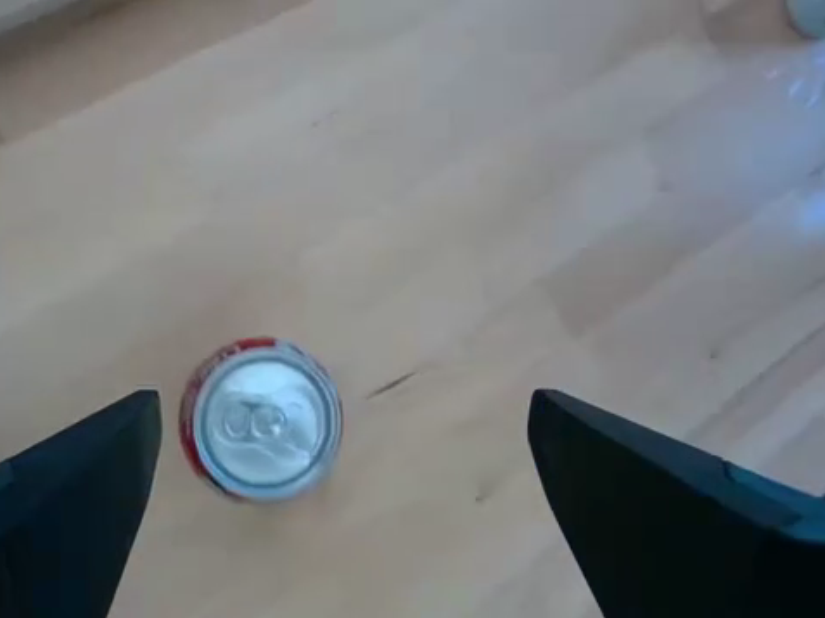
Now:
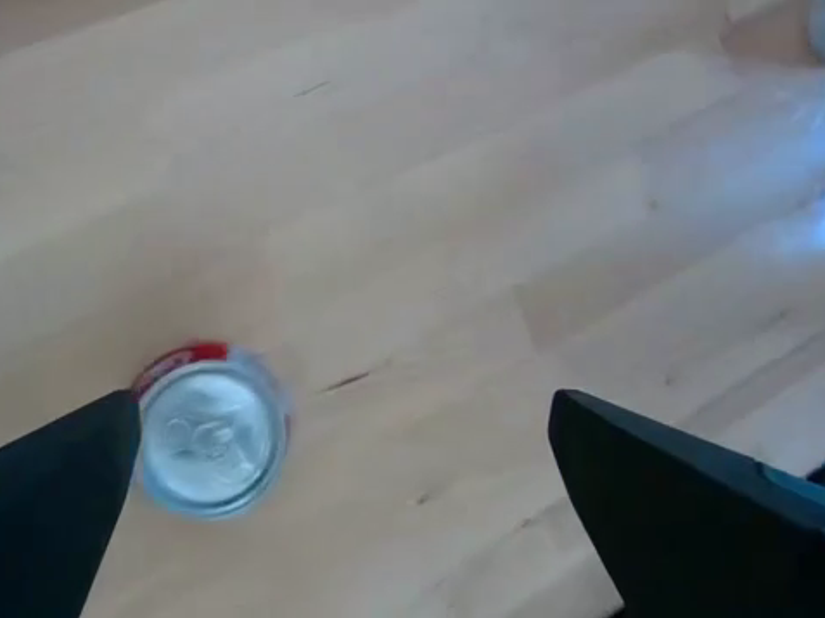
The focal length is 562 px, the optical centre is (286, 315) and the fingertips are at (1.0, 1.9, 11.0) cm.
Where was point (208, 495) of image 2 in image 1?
[265, 477]
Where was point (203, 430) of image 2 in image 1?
[258, 414]
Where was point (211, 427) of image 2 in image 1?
[265, 411]
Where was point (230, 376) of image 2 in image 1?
[281, 362]
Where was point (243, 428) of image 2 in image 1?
[296, 410]
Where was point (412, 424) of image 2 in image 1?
[460, 421]
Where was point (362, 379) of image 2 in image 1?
[408, 380]
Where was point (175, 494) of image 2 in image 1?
[232, 477]
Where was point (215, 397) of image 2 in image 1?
[268, 382]
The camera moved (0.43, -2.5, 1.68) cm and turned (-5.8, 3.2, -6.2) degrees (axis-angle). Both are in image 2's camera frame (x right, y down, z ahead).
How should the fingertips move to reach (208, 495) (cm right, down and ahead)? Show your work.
Match in image 1: (265, 477)
Lens distortion: small
Without the rotation = (265, 477) rotated by (5.8, -3.2, 6.2) degrees = (220, 413)
Parallax in y = 413 - 495 = -82 px
Pixels from centre = 413 - 315 = 98 px
Depth = (focal length * move down - pixels from centre * move ahead) / parallax = (562 * (-2.5) - 98 * 1.68) / (-82) = (-1405 - 164.64) / (-82) = -1569.64 / (-82) = 19.1 cm
Right of the camera = (x - centre x) * depth / focal length = (208 - 286) * 19.1 / 562 = -2.7 cm
Down from the camera = (y - centre y) * depth / focal length = (495 - 315) * 19.1 / 562 = 6.1 cm
From the fingertips = (right, down, depth) - fingertips = (-2.7, 6.1, 19.1) - (1.0, 1.9, 11.0) = (-3.7, 4.2, 8.1) cm
Is that point where the fingertips would close? no
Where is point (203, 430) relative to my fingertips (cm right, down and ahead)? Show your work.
Match in image 1: (258, 414)
Lens distortion: small
Without the rotation = (258, 414) rotated by (5.8, -3.2, 6.2) degrees = (220, 351)
Parallax in y = 351 - 430 = -79 px
Pixels from centre = 351 - 315 = 36 px
Depth = (focal length * move down - pixels from centre * move ahead) / parallax = (562 * (-2.5) - 36 * 1.68) / (-79) = (-1405 - 60.48) / (-79) = -1465.48 / (-79) = 18.6 cm
Right of the camera = (x - centre x) * depth / focal length = (203 - 286) * 18.6 / 562 = -2.7 cm
Down from the camera = (y - centre y) * depth / focal length = (430 - 315) * 18.6 / 562 = 3.8 cm
From the fingertips = (right, down, depth) - fingertips = (-2.7, 3.8, 18.6) - (1.0, 1.9, 11.0) = (-3.7, 1.9, 7.6) cm
Is that point where the fingertips would close? no
